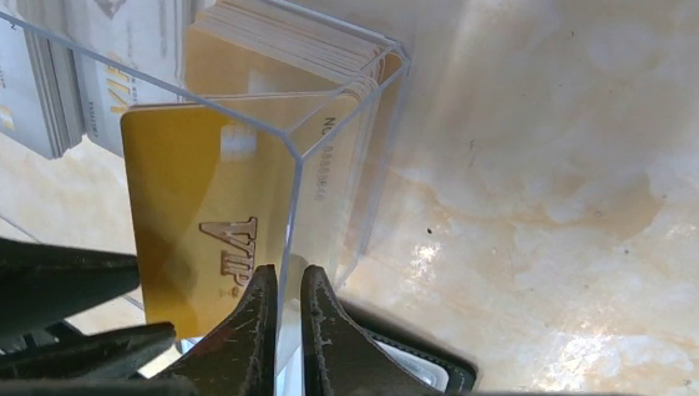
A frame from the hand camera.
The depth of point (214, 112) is eleven centimetres.
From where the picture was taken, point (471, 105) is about fifteen centimetres away.
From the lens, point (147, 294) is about fourteen centimetres away.
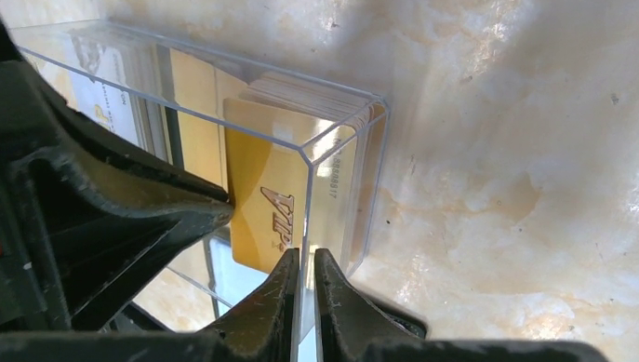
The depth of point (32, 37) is twenty-three centimetres.
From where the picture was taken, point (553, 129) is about fourteen centimetres away.
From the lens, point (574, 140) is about fourteen centimetres away.
